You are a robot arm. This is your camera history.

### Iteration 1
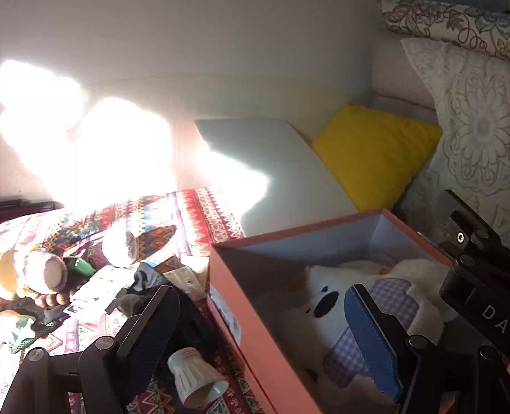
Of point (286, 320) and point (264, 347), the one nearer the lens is point (264, 347).
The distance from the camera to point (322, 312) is 221mm.
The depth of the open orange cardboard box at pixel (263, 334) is 171mm.
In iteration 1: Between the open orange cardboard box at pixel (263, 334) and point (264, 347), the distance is 15mm.

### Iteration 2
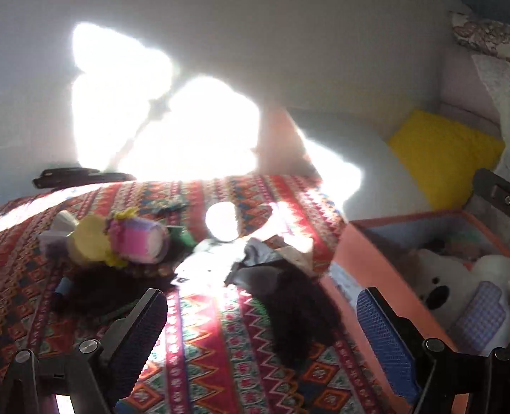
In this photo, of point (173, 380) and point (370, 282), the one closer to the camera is point (173, 380).
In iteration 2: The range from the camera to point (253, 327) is 241mm.

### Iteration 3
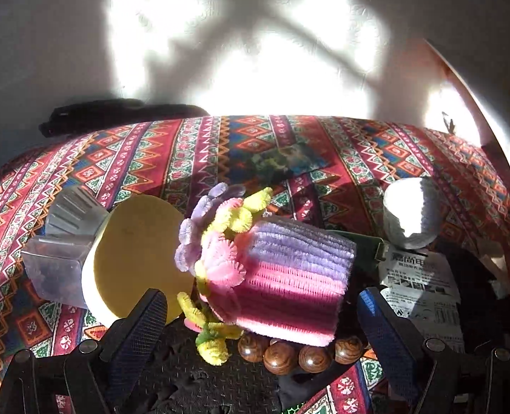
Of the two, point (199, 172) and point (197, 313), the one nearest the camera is point (197, 313).
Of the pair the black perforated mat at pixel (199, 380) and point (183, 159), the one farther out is point (183, 159).
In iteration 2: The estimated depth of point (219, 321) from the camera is 241mm.
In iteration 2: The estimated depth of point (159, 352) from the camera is 200mm.

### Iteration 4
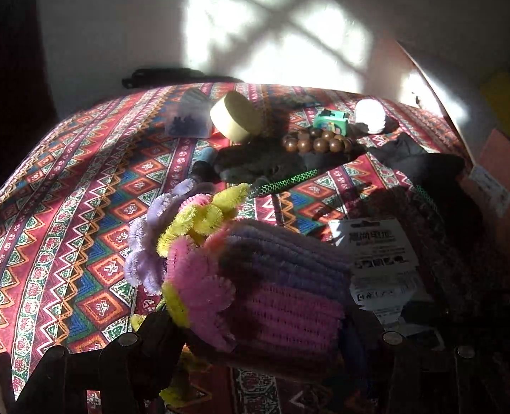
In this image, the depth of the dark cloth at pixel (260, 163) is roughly 259mm.

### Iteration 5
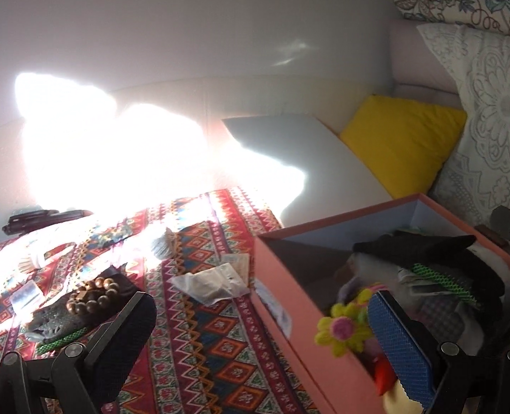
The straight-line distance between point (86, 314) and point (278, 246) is 298mm.
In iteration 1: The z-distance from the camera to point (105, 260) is 322mm.
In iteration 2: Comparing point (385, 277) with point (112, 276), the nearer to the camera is point (385, 277).
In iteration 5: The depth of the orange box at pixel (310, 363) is 171mm.
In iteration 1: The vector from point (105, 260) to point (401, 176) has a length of 615mm.
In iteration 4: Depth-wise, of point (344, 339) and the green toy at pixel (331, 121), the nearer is point (344, 339).
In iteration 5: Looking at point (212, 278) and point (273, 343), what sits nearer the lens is point (273, 343).
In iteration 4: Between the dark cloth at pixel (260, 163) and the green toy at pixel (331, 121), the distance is 129mm.
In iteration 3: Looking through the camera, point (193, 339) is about 129mm away.
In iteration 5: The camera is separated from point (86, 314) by 234mm.
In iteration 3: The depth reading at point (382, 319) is 75mm.
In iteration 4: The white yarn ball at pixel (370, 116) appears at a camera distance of 298mm.
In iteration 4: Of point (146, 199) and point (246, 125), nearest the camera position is point (146, 199).
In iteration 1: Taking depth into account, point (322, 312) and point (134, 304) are 228mm apart.
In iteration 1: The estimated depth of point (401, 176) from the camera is 420mm.
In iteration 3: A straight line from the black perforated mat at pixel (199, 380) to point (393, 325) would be 117mm long.
